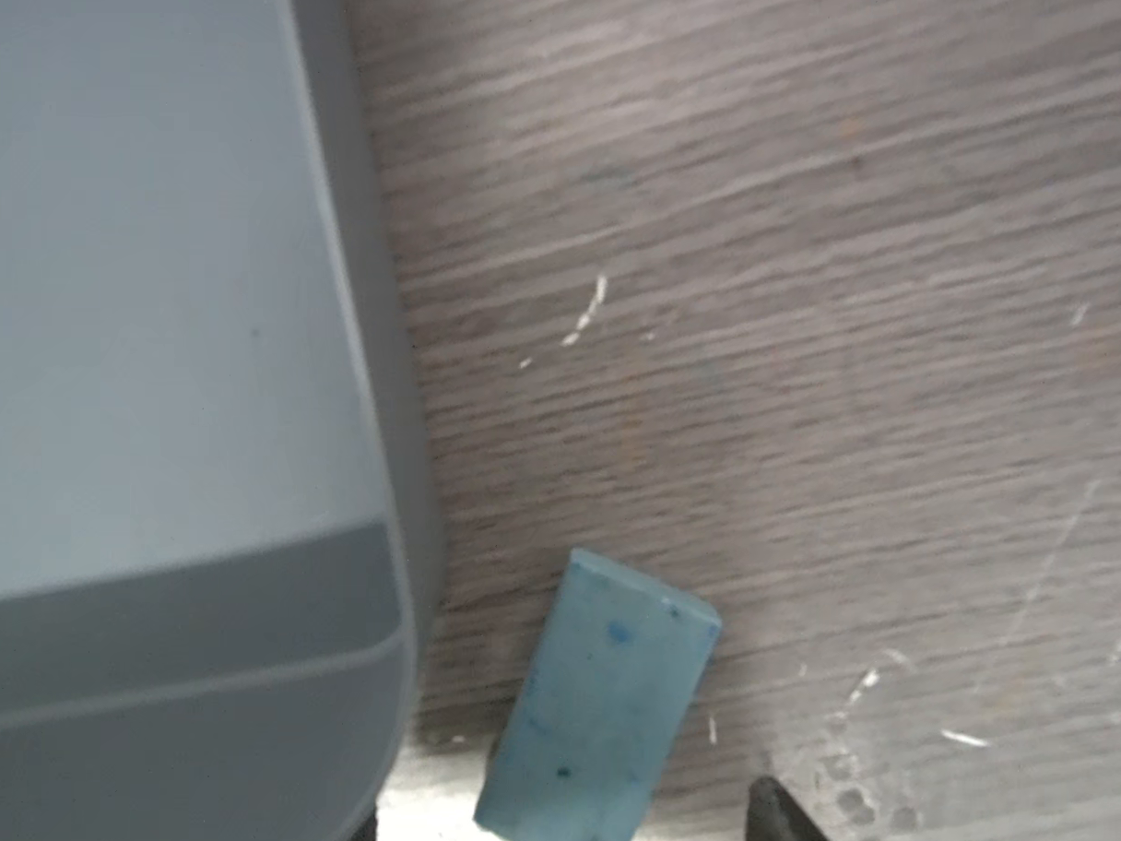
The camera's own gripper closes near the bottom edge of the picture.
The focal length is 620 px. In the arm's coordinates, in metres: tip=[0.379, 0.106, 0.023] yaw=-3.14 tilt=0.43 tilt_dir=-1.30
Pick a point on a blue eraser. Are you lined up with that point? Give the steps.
Blue eraser: pixel (599, 712)
Going straight down, the gripper lands at: (584, 790)
Error right in the image ≈ 0.003 m
Error up in the image ≈ 0.013 m
Image right, in the arm's axes = (cos(yaw), sin(yaw)) = (cos(-3.14), sin(-3.14)) = (-1.000, -0.002)
Image up, in the arm's axes = (-sin(yaw), cos(yaw)) = (0.002, -1.000)
Move = error right * image right + error up * image up = 0.003 * (-1.000, -0.002) + 0.013 * (0.002, -1.000) = (-0.003, -0.013) m
Target = tip + move = (0.379, 0.106) + (-0.003, -0.013) = (0.376, 0.093) m
Length of the move = sqrt((-0.003)^2 + (-0.013)^2) = 0.013 m
Lined up (within 0.02 m)? 0.013 < 0.02, so yes
